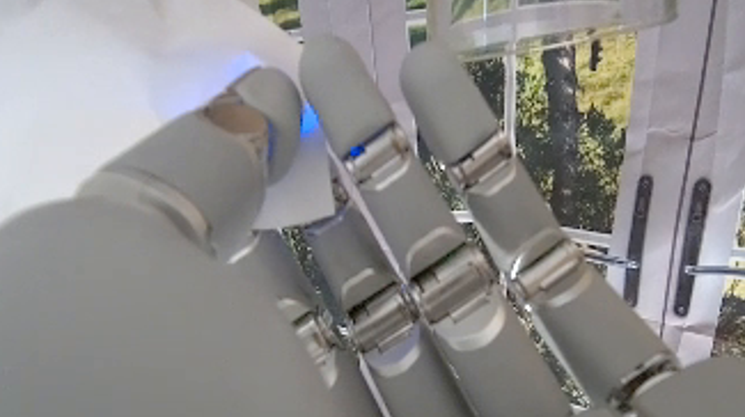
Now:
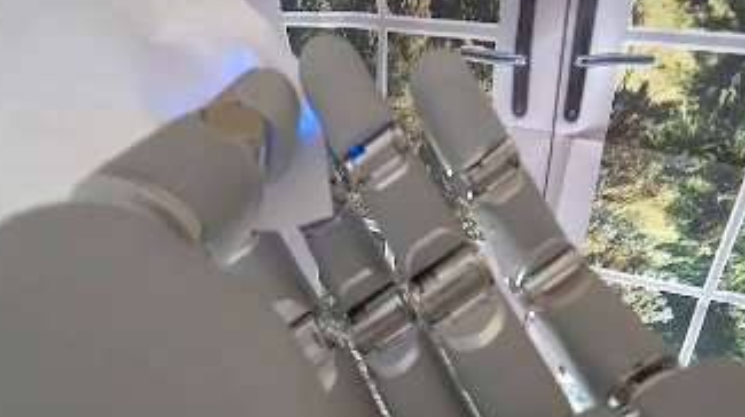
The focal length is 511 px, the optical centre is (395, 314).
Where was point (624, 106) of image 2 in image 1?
[733, 309]
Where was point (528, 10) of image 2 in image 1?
[639, 227]
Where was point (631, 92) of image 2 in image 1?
[739, 298]
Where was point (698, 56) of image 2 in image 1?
out of view
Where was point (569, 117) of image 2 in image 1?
[678, 313]
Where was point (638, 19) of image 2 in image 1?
[743, 241]
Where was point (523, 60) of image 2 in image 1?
[635, 264]
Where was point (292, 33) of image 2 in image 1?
hidden
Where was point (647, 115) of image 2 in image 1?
out of view
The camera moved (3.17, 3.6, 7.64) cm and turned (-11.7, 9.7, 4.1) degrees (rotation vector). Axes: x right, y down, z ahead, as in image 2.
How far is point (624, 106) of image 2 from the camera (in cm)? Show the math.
In image 1: (733, 309)
Lens distortion: small, but non-square pixels can throw off triangulation
Depth by eye ≈ 42.7 cm
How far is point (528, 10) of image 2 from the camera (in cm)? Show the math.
In image 1: (639, 227)
Lens distortion: small, but non-square pixels can throw off triangulation
Depth by eye ≈ 41.5 cm
